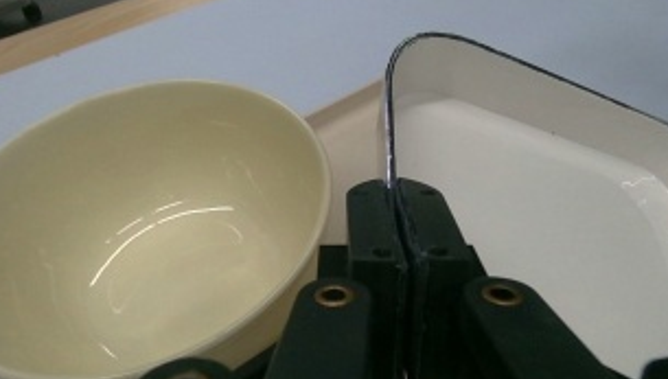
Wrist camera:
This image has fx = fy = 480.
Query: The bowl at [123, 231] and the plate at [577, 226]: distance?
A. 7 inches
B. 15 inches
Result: A. 7 inches
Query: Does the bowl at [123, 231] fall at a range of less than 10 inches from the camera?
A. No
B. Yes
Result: B. Yes
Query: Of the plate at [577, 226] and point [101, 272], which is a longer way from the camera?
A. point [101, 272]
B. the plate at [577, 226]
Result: A. point [101, 272]
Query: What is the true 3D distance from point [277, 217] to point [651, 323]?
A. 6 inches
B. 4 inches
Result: A. 6 inches
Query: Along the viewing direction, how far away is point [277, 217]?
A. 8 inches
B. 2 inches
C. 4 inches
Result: A. 8 inches
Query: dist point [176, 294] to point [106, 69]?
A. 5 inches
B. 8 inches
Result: B. 8 inches
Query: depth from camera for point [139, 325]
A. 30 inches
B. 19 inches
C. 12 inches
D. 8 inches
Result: D. 8 inches
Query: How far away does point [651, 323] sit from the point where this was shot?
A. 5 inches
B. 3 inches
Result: A. 5 inches
